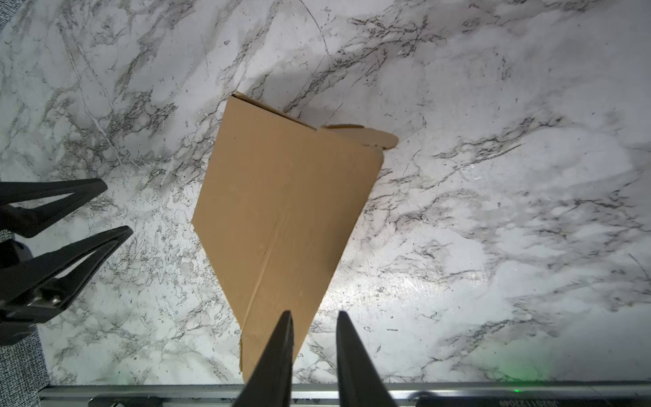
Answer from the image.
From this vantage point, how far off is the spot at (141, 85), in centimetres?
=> 35.5 centimetres from the camera.
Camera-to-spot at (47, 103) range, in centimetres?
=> The depth is 44.0 centimetres.
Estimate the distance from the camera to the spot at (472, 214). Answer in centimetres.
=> Depth: 22.0 centimetres.
